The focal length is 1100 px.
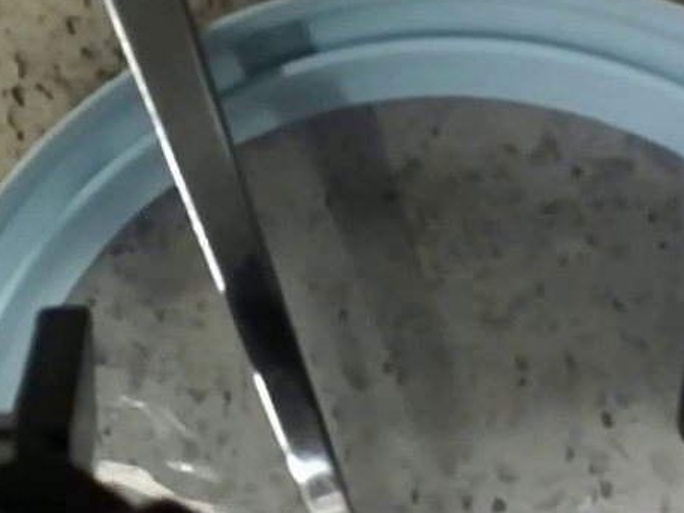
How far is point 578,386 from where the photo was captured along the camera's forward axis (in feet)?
0.63

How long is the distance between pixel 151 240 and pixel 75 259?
1.4 centimetres

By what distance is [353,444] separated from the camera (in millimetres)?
191

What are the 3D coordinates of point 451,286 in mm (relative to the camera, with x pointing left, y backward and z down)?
(-18, -191, 5)

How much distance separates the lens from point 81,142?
179mm

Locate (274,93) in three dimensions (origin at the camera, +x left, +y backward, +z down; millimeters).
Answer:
(12, -186, -28)

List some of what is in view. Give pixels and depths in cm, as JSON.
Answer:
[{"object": "metal spoon", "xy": [186, 108], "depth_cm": 17.3}, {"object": "round lid", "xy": [485, 9], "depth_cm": 18.4}]

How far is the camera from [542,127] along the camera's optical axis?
191 millimetres

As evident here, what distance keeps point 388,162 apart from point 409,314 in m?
0.03

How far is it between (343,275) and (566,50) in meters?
0.05

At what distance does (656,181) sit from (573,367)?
3.4 cm

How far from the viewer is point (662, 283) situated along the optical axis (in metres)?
0.19

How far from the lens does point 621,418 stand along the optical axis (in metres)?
0.19

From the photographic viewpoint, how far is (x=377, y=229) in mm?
192

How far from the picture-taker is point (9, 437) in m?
0.12
